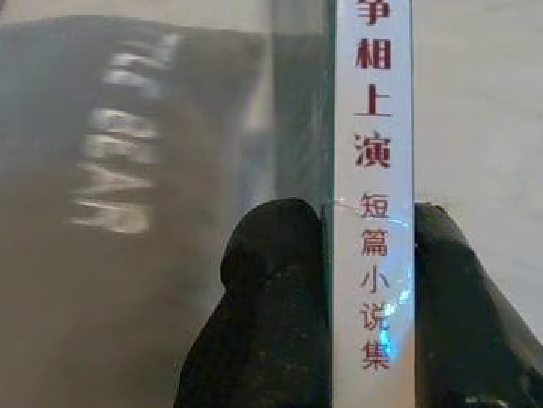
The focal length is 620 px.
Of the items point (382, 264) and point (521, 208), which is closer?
point (382, 264)

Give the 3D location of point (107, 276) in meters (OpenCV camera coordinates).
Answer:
(-0.053, 0.024, 0.204)

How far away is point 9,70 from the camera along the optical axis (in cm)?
25.9

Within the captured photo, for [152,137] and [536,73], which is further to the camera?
[536,73]

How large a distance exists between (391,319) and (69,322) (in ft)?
0.467

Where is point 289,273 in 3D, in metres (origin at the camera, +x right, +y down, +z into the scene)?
(0.002, 0.008, 0.072)

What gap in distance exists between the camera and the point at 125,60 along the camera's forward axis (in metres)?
0.279

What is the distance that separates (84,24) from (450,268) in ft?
0.883

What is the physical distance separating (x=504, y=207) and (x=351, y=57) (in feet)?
0.996

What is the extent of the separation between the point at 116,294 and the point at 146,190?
0.049m

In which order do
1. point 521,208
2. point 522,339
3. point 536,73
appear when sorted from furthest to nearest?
1. point 536,73
2. point 521,208
3. point 522,339

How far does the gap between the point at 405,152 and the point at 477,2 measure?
49.4cm

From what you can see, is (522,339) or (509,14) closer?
(522,339)

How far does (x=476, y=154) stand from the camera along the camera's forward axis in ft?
1.260

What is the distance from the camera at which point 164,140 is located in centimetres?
26.1

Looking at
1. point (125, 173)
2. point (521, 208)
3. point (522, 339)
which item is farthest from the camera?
point (521, 208)

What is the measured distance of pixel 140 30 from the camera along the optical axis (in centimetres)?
30.3

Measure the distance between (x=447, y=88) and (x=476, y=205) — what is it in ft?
0.383

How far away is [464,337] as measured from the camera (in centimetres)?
6.1

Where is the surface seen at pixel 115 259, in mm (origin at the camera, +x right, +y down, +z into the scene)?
(-52, 19, 209)

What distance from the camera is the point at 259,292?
70 millimetres

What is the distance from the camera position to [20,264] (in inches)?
7.57

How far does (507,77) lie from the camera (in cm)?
43.4
